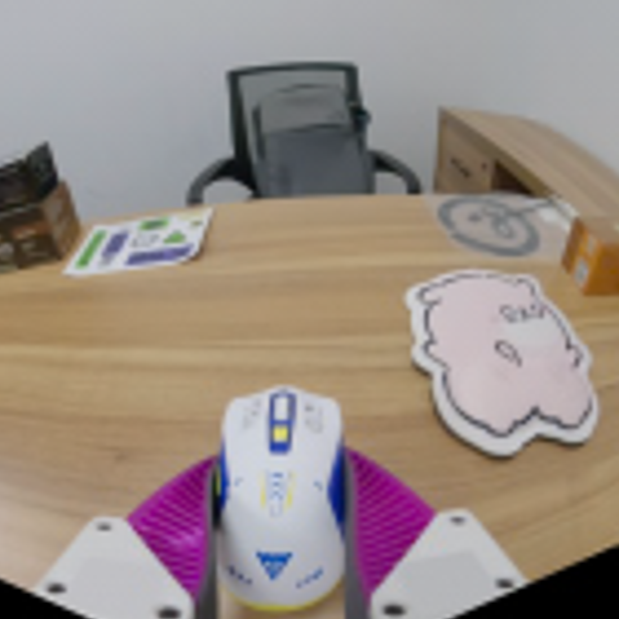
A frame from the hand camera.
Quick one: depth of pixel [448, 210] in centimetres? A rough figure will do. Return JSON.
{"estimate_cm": 55}
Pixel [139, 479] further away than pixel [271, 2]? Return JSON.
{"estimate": false}
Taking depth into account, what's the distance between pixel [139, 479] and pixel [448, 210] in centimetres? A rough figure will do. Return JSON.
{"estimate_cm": 53}
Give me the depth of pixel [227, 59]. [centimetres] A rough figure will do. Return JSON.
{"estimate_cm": 133}
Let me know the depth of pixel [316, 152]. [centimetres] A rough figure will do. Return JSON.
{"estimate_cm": 105}
